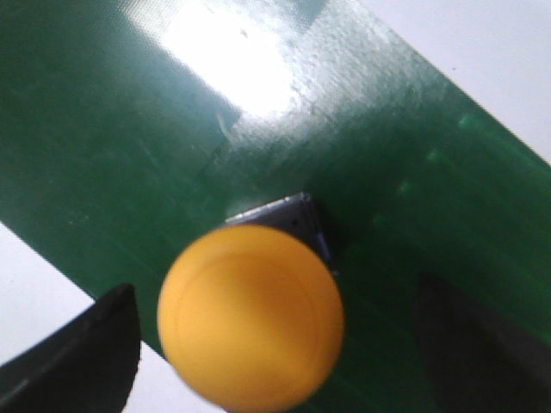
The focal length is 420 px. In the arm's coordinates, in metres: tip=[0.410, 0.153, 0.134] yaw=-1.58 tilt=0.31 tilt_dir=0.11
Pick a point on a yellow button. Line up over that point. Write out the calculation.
Yellow button: pixel (251, 320)
Spot straight below the gripper: (283, 312)
Offset right in the picture ~ -0.005 m
Offset up in the picture ~ 0.010 m
Picture right, in the arm's axes = (cos(yaw), sin(yaw)) = (cos(-1.58), sin(-1.58)) = (-0.009, -1.000)
Picture up, in the arm's axes = (-sin(yaw), cos(yaw)) = (1.000, -0.009)
Move = offset right * picture right + offset up * picture up = -0.005 * (-0.009, -1.000) + 0.010 * (1.000, -0.009) = (0.010, 0.005) m
New position = tip + move = (0.410, 0.153) + (0.010, 0.005) = (0.420, 0.158) m
Distance to move = sqrt(0.010**2 + 0.005**2) = 0.011 m
Already lined up (within 0.02 m)? 0.011 < 0.02, so yes
